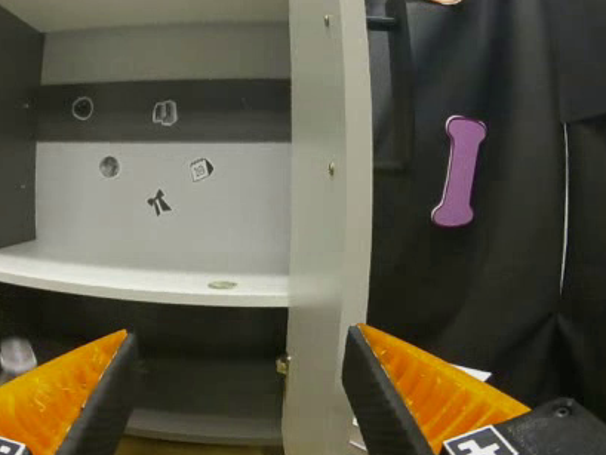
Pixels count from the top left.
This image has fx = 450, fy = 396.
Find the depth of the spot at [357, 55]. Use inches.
roughly 8.6 inches
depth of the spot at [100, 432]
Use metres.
roughly 0.100 metres
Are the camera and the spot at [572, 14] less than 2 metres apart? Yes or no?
yes
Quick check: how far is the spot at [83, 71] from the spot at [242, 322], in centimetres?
roughly 63.4 centimetres
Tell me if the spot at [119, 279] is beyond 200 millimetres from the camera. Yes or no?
yes
